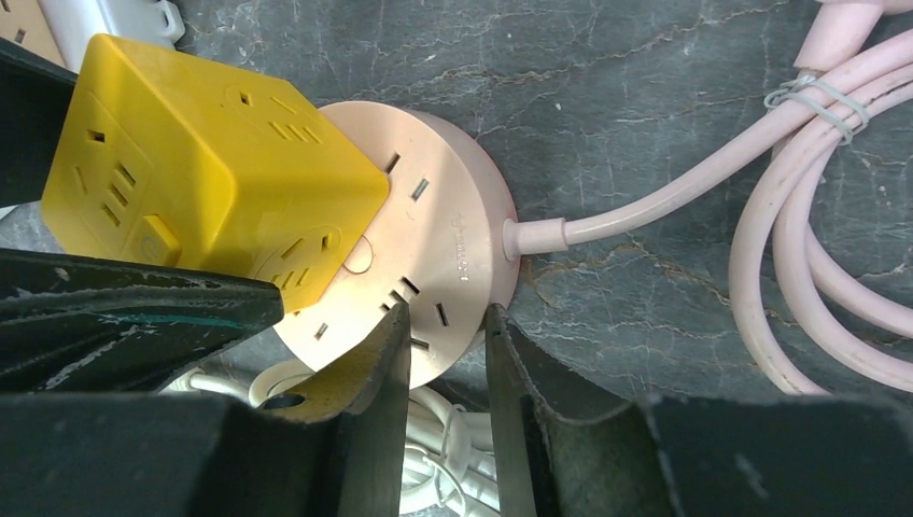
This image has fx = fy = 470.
In the camera's frame, with x right, y down, z forward, what is the (x, y, z) position of the yellow cube adapter in metres?
=> (-0.052, -0.017, 0.099)
Position of the white power strip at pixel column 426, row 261 w.r.t. the fingertips, camera axes x right, y down, z forward, in metres.
=> (-0.007, -0.016, -0.002)
